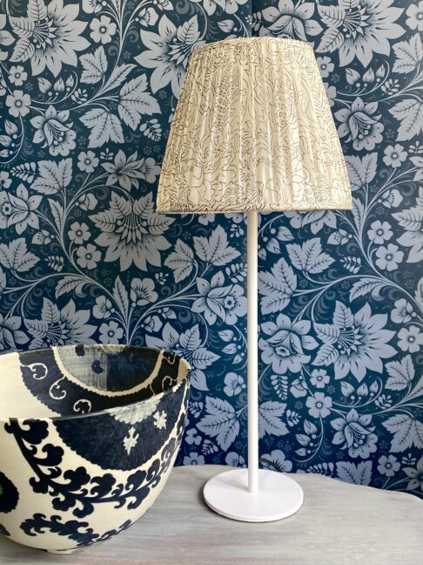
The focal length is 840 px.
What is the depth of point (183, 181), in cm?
89.5
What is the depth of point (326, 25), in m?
1.109
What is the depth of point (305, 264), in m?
1.146
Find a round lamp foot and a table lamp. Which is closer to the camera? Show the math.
Round lamp foot: pixel (257, 503), depth ≈ 99.0 cm
Table lamp: pixel (254, 170), depth ≈ 86.8 cm
Compare the depths: 86.8 < 99.0
Answer: table lamp
